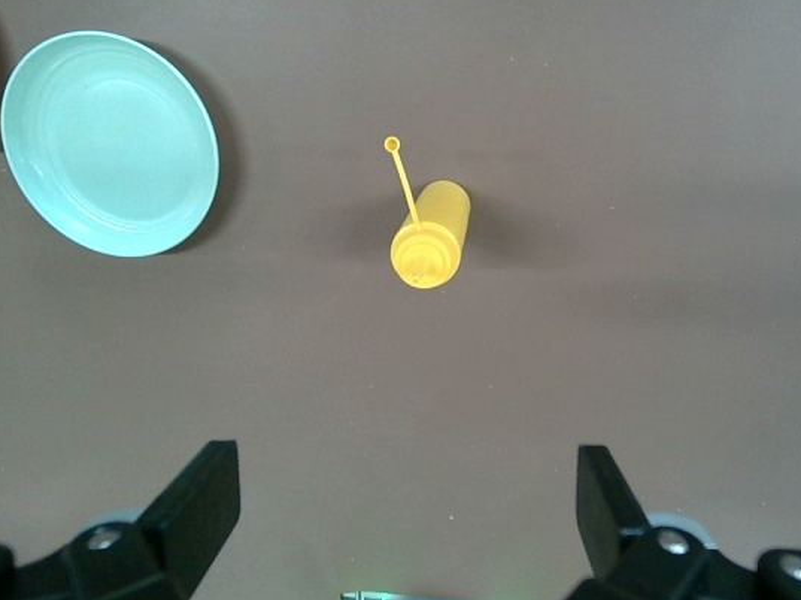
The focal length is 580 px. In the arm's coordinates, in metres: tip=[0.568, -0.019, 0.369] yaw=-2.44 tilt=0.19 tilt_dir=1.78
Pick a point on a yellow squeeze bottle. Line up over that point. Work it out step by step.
Yellow squeeze bottle: at (428, 241)
Going straight down, the gripper lands at: (465, 226)
Offset right in the picture ≈ -0.021 m
Offset up in the picture ≈ 0.002 m
Picture right, in the arm's axes = (cos(yaw), sin(yaw)) = (cos(-2.44), sin(-2.44)) = (-0.764, -0.645)
Picture up, in the arm's axes = (-sin(yaw), cos(yaw)) = (0.645, -0.764)
Move = offset right × picture right + offset up × picture up = -0.021 × (-0.764, -0.645) + 0.002 × (0.645, -0.764) = (0.017, 0.012) m
Goal = tip + move = (0.568, -0.019) + (0.017, 0.012) = (0.585, -0.007) m
Length of the move = √(0.017² + 0.012²) = 0.021 m
Lined up to begin with (within 0.02 m)? 0.021 ≥ 0.02, so no
